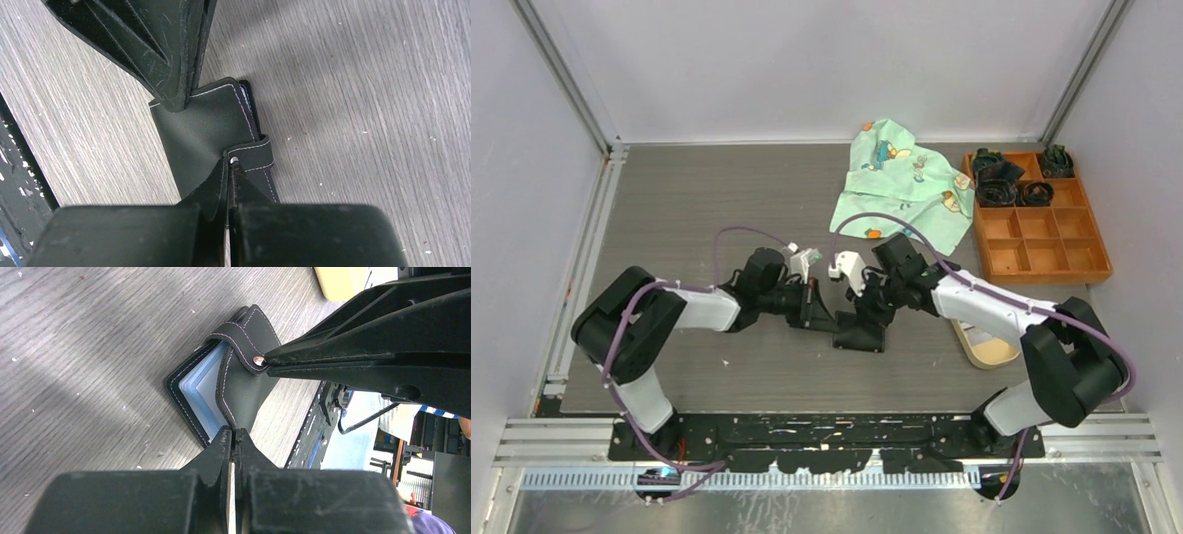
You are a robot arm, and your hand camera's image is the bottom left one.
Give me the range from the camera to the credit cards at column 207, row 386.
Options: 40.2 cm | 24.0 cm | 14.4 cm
14.4 cm

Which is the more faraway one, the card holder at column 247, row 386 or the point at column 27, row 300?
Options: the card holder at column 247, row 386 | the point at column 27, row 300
the card holder at column 247, row 386

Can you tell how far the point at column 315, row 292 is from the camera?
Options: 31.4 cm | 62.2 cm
31.4 cm

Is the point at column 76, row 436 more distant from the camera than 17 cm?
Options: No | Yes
No

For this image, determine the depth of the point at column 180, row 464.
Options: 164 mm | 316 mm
164 mm

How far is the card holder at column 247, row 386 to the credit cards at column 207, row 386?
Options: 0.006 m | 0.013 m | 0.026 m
0.026 m

